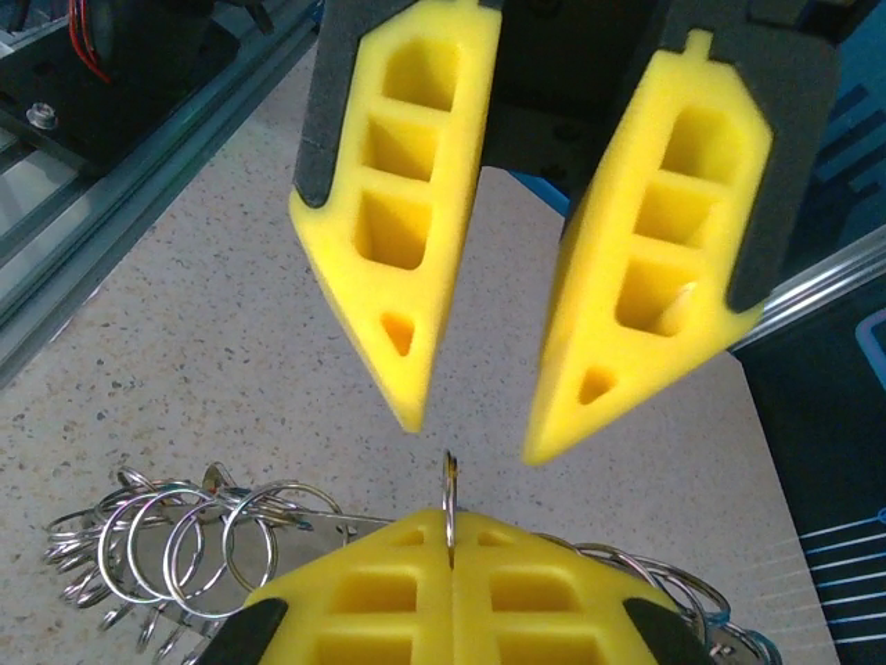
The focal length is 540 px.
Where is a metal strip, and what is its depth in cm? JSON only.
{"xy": [860, 262], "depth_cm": 71.6}
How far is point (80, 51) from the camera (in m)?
0.302
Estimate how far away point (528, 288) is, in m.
0.520
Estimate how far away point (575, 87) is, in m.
0.111
